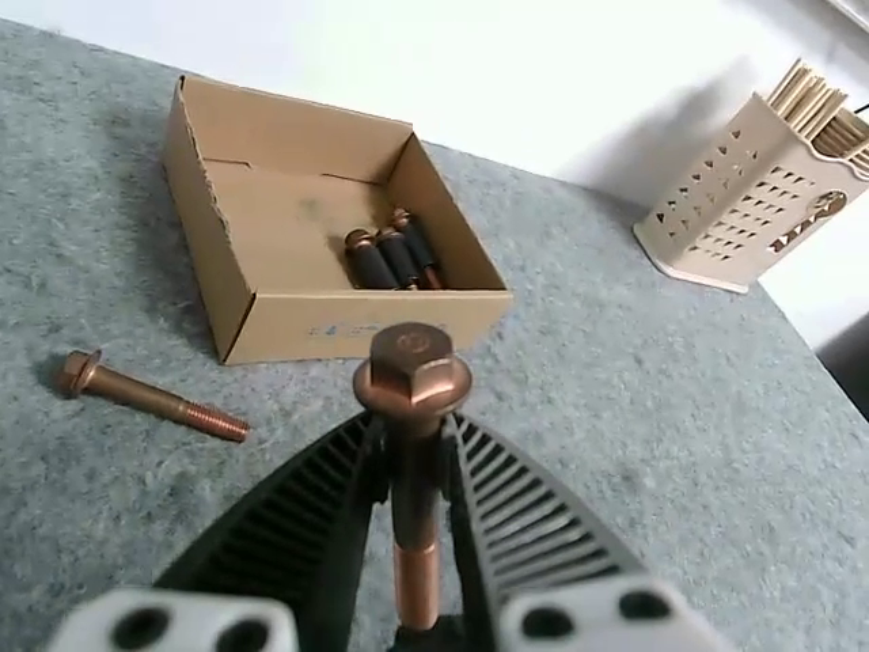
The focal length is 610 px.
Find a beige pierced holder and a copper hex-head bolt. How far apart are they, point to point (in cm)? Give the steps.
Beige pierced holder: pixel (740, 204), depth ~ 53.6 cm
Copper hex-head bolt: pixel (414, 387), depth ~ 10.1 cm
Offset in the image plane ~ 29.3 cm
Depth offset = 53.6 - 10.1 = 43.5 cm
Distance = sqrt(offset in the image plane**2 + depth offset**2) = sqrt(29.3**2 + 43.5**2) = 52.4 cm
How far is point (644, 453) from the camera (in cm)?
39.2
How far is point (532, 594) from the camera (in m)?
0.075
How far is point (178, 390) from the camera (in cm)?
26.3
